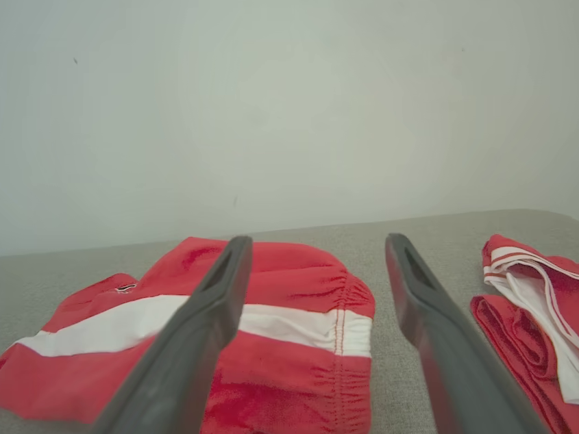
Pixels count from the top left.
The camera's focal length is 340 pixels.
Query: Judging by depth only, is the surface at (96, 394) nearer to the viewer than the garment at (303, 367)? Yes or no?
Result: No.
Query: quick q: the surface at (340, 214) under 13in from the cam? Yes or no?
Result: No.
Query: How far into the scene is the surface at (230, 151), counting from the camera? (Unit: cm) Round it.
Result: 56cm.
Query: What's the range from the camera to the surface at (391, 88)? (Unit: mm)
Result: 506mm.
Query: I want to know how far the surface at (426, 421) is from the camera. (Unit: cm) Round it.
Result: 18cm.
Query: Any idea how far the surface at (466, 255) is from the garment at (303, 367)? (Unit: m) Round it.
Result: 0.25m.
